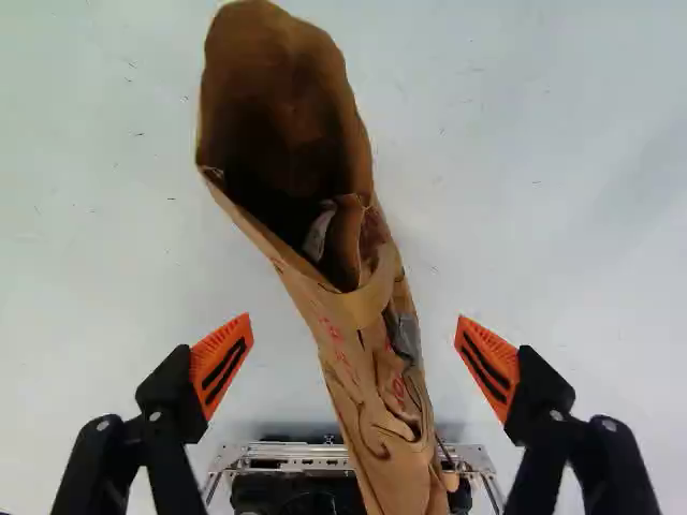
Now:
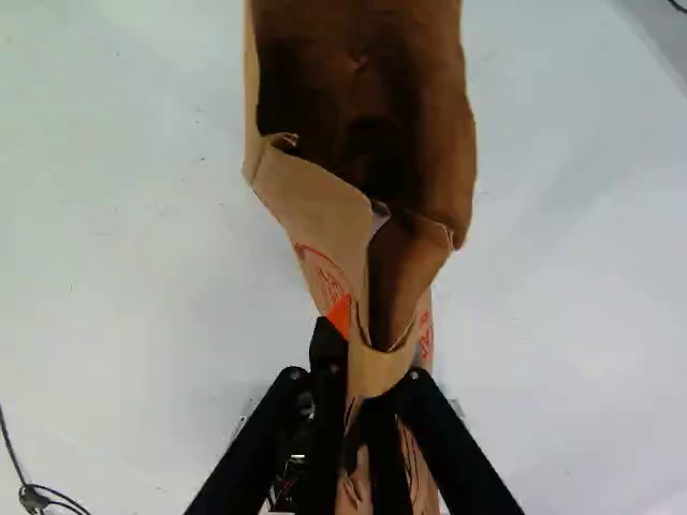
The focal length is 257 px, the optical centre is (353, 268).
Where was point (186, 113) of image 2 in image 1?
[112, 69]
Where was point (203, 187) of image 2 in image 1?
[143, 176]
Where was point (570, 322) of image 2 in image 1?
[630, 350]
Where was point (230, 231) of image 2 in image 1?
[185, 236]
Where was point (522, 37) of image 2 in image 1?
out of view
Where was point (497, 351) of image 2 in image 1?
hidden
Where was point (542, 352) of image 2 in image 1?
[591, 386]
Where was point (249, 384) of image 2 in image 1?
[226, 422]
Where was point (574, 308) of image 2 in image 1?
[638, 334]
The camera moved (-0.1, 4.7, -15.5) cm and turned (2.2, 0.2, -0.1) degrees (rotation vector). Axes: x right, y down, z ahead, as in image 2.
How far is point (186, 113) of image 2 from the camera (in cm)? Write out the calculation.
Same point in image 1: (112, 69)
Lens distortion: too large to triangulate
Depth ≈ 49.6 cm
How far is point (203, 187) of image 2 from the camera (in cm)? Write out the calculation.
Same point in image 1: (143, 176)
Lens distortion: small
Without the rotation = (143, 176) rotated by (-2.2, -0.2, 0.1) degrees = (144, 186)
Disparity in x = 144 - 203 = -59 px
Pixels from centre = 144 - 353 = -209 px
Depth = (focal length · move right - pixels from centre · move ahead) / disparity = (257 · (-0.1) - (-209) · (-15.5)) / (-59) = (-25.7 - 3239.5) / (-59) = -3265.2 / (-59) = 55.3 cm
